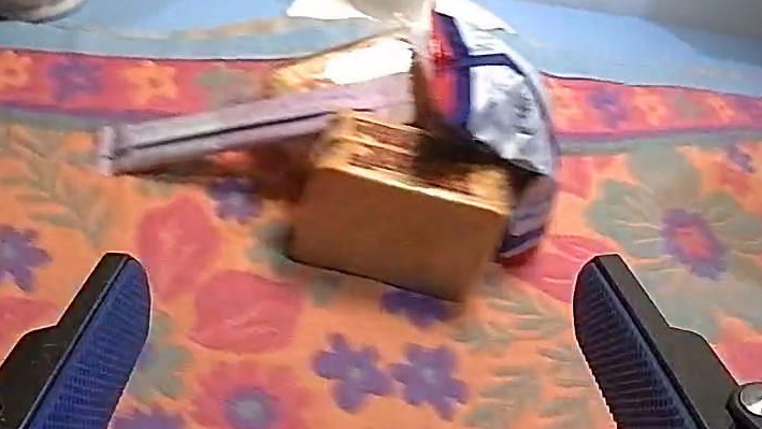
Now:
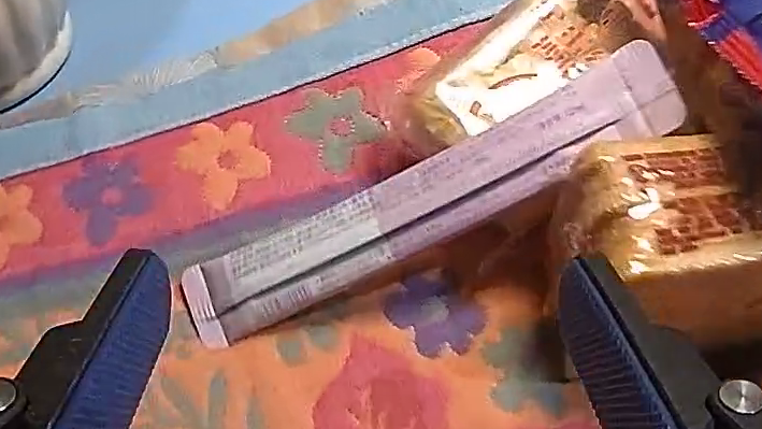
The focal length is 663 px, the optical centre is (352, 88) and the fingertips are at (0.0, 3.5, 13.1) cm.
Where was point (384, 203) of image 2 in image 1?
[224, 117]
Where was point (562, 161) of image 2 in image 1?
[327, 119]
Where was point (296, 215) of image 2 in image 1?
[179, 117]
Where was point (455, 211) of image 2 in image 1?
[259, 129]
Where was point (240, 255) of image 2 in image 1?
[138, 126]
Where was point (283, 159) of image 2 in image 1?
[186, 93]
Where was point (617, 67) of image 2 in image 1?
[383, 83]
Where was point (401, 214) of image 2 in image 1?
[230, 123]
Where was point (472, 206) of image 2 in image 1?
[269, 130]
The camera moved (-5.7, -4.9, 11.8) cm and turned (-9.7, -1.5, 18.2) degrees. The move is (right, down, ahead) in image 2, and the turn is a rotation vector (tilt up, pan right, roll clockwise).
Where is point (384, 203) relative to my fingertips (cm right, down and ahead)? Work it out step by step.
Same point in image 1: (224, 117)
Lens distortion: small
Without the rotation = (224, 117) rotated by (9.7, 1.5, -18.2) degrees = (239, 42)
Shift in y = 42 - 203 = -161 px
Pixels from centre = 42 - 88 = -46 px
Depth = (focal length * move down - pixels from centre * move ahead) / shift = (663 * (-4.9) - (-46) * 11.8) / (-161) = (-3248.7 - (-542.8)) / (-161) = -2705.9 / (-161) = 16.8 cm
Right of the camera = (x - centre x) * depth / focal length = (384 - 352) * 16.8 / 663 = 0.8 cm
Down from the camera = (y - centre y) * depth / focal length = (203 - 88) * 16.8 / 663 = 2.9 cm
Offset = (right, down, depth) - fingertips = (0.8, 2.9, 16.8) - (0.0, 3.5, 13.1) = (0.8, -0.6, 3.7) cm
Would closing now pinch that exact spot? no
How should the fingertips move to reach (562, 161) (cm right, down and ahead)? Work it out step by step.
Same point in image 1: (327, 119)
Lens distortion: small
Without the rotation = (327, 119) rotated by (9.7, 1.5, -18.2) degrees = (337, 12)
Shift in x = 337 - 562 = -225 px
Pixels from centre = 337 - 352 = -15 px
Depth = (focal length * move right - pixels from centre * move ahead) / shift = (663 * (-5.7) - (-15) * 11.8) / (-225) = (-3779.1 - (-177)) / (-225) = -3602.1 / (-225) = 16.0 cm
Right of the camera ~ 5.3 cm
Down from the camera ~ 1.8 cm
Offset = (right, down, depth) - fingertips = (5.3, 1.8, 16.0) - (0.0, 3.5, 13.1) = (5.3, -1.7, 2.9) cm
Would closing now pinch that exact spot? no
